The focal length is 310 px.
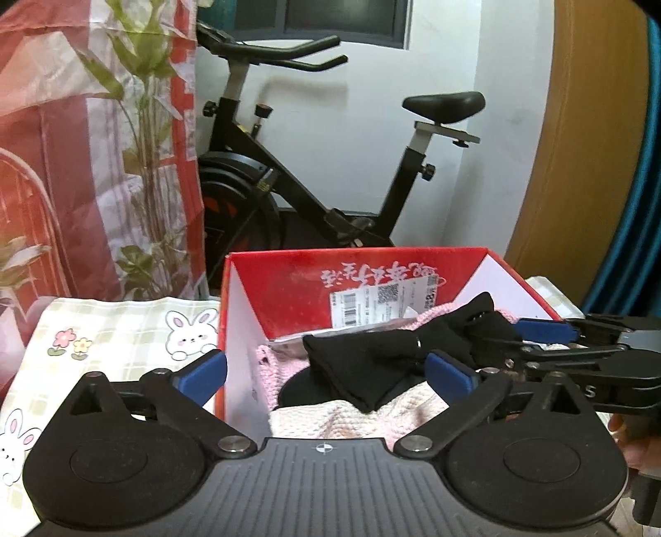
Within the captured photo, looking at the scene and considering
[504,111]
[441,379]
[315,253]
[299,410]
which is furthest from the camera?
[504,111]

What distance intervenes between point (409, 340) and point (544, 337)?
11.8 cm

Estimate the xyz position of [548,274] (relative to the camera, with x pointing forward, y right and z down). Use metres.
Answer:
(0.645, 0.576, -0.012)

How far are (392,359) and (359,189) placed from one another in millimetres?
1091

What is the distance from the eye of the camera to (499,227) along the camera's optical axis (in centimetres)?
80.5

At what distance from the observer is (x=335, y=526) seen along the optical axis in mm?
38

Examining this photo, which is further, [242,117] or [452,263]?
[242,117]

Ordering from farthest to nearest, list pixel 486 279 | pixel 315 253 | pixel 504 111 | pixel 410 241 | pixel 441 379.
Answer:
pixel 410 241
pixel 504 111
pixel 486 279
pixel 315 253
pixel 441 379

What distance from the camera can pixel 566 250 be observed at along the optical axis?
59.9 cm

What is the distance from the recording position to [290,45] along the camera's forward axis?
92.5 cm

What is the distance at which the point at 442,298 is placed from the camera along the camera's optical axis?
37.4cm

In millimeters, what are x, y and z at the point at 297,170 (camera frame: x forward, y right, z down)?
(1184, -108, -437)

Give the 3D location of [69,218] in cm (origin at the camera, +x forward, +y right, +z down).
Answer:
(39.4, -44.5, -10.7)

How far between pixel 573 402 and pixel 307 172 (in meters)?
1.223

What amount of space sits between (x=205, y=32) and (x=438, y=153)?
946 millimetres

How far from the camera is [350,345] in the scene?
0.205m

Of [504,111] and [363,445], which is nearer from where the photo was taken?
[363,445]

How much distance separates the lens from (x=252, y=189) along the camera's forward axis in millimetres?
930

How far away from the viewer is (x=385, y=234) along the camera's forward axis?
39.63 inches

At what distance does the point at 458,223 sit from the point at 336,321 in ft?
3.192

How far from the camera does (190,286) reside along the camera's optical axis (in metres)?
0.888

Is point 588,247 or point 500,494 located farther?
point 588,247

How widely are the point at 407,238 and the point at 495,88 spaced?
2.435ft
